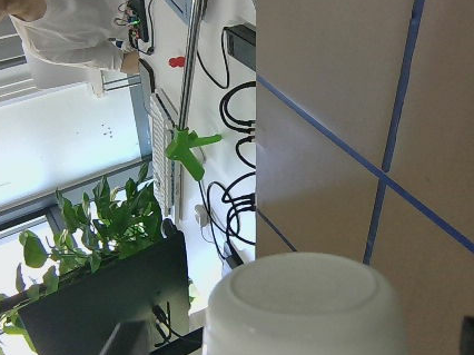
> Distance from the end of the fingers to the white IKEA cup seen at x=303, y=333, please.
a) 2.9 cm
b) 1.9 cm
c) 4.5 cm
a
